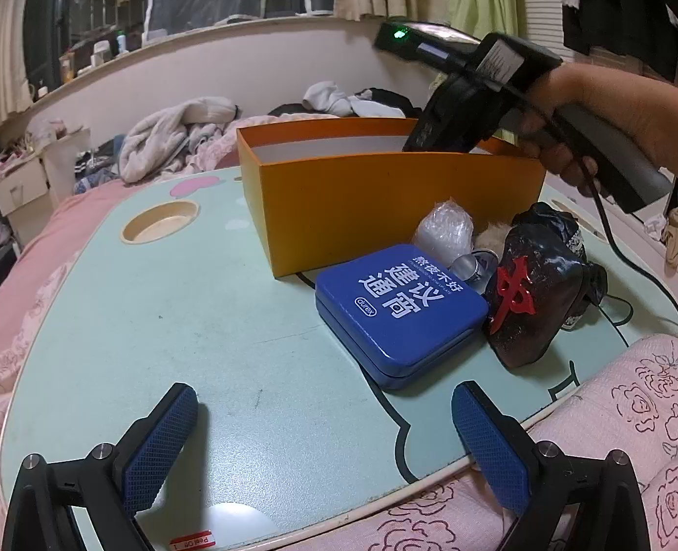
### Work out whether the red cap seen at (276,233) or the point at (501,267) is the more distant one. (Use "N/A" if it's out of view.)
N/A

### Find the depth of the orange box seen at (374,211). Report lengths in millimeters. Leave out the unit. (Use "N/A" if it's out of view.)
163

